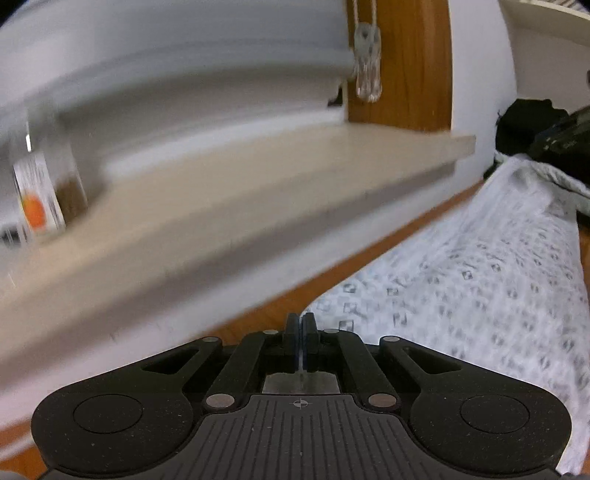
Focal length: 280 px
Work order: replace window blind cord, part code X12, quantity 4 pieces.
Tell me the distance from the camera to point [209, 43]. Answer in meters. Round it.
=> 0.17 m
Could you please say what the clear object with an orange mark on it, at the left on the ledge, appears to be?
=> It appears to be a clear bottle or jar.
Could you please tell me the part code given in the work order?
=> The part code is X12.
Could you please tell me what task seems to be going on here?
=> Handling or folding a patterned cloth
For this image, determine the depth of the spot at [257, 317]. Answer in meters. Round it.
=> 0.21 m
Please report how much more distance separates the camera from point [344, 215] than from point [156, 197]. Answer in meters. Round it.
=> 0.11 m
Say how far point [156, 197] is from the spot at [257, 317]. Answer in meters. Round it.
=> 0.12 m
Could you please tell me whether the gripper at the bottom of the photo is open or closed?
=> The gripper is closed.
